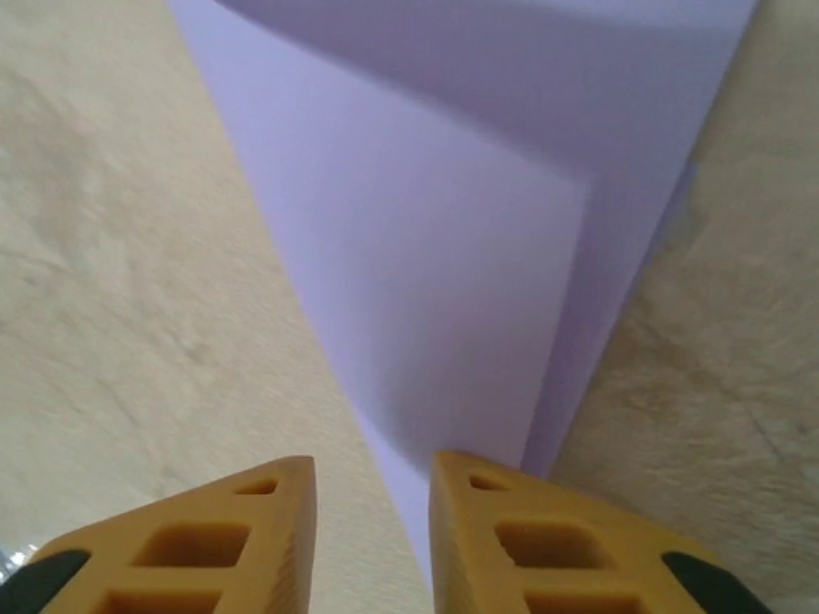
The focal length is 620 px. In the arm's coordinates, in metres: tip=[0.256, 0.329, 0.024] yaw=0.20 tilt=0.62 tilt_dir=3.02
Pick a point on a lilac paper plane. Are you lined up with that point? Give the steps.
Lilac paper plane: pixel (463, 76)
Where the gripper would land if lowered vertically: (418, 442)
Error right in the image ≈ 0.006 m
Error up in the image ≈ 0.059 m
Image right, in the arm's axes = (cos(yaw), sin(yaw)) = (cos(0.20), sin(0.20)) = (0.980, 0.199)
Image up, in the arm's axes = (-sin(yaw), cos(yaw)) = (-0.199, 0.980)
Move = error right * image right + error up * image up = 0.006 * (0.980, 0.199) + 0.059 * (-0.199, 0.980) = (-0.006, 0.059) m
Target = tip + move = (0.256, 0.329) + (-0.006, 0.059) = (0.250, 0.388) m
Length of the move = sqrt((-0.006)^2 + 0.059^2) = 0.059 m
Lined up (within 0.02 m)? 0.059 >= 0.02, so no
